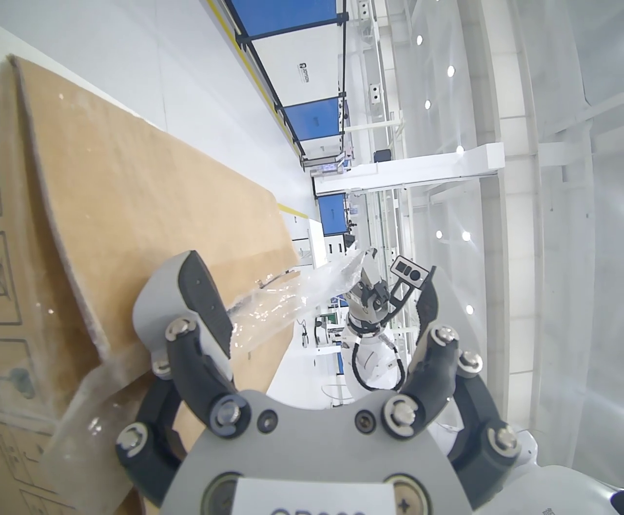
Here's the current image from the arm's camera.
Prompt: What is the direct line distance between the point at 539,171 and the brown cardboard box near 122,195? Roughly is fine.
Response: About 583 cm.

Prompt: Of the brown cardboard box near 122,195 and the point at 393,4, which lies nearer to the camera?
Response: The brown cardboard box near 122,195.

Prompt: Is the point at 125,112 farther from the camera than the point at 539,171, or is it the other way around?
Response: The point at 539,171.

Prompt: Is the point at 431,163 farther from the camera than the point at 291,473?
Response: Yep.

Prompt: So how far is the point at 393,4 from the point at 431,163? Roughly is fine.
Response: About 408 cm.

